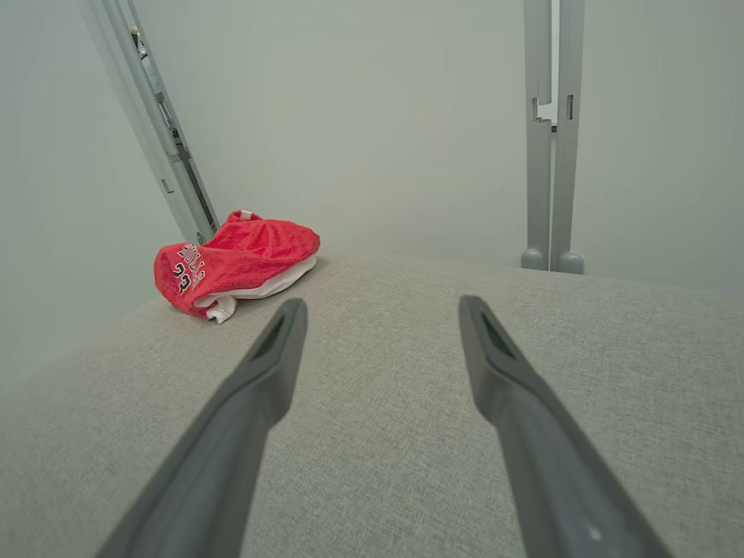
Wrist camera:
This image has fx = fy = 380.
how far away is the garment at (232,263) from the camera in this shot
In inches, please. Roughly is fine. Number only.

17

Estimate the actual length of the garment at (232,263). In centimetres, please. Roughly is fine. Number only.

21

